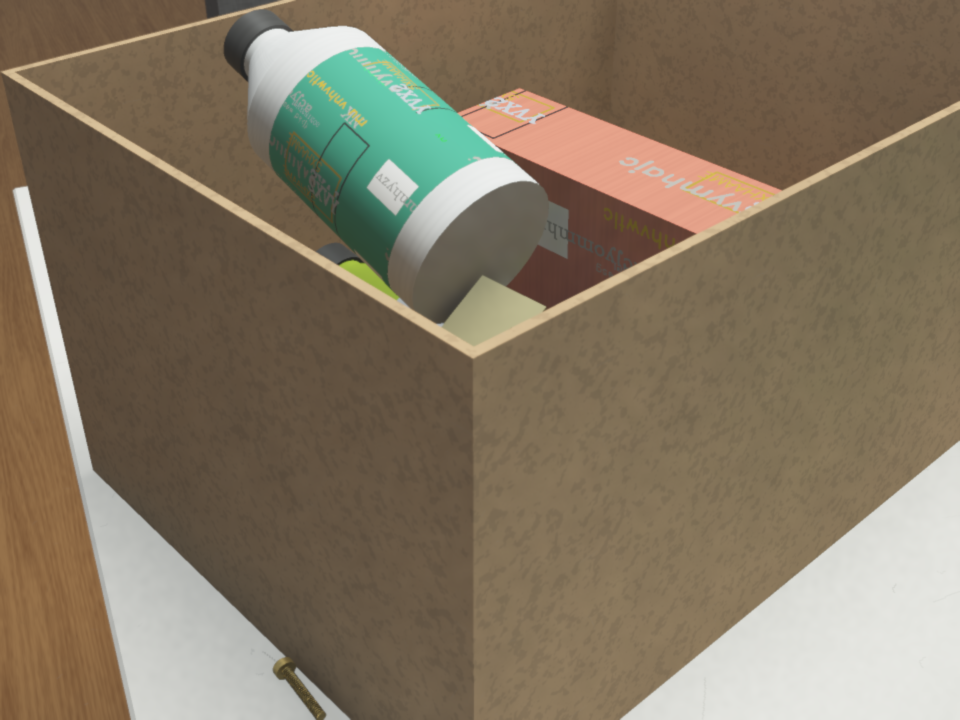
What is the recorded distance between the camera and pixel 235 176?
616mm

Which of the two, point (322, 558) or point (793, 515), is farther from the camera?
point (793, 515)

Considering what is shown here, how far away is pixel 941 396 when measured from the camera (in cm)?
60.8

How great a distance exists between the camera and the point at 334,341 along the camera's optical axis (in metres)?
0.386

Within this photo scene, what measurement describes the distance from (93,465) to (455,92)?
0.292m

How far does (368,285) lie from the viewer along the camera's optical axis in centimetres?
36.4

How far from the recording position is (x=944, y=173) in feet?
1.629

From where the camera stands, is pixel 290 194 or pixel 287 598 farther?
pixel 290 194

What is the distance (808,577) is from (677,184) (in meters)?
0.197

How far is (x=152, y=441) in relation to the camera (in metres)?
0.550

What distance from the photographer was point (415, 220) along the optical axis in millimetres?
437

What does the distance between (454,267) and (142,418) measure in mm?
183

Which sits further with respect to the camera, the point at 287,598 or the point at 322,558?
the point at 287,598

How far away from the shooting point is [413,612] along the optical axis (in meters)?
0.418

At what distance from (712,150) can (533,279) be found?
19.6 centimetres

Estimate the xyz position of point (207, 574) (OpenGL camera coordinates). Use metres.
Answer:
(-0.129, -0.101, -0.564)

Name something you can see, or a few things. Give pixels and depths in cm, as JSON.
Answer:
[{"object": "bolt", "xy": [296, 684], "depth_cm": 50.7}]

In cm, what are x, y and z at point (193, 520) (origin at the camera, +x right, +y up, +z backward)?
(-13.2, -7.4, -55.0)
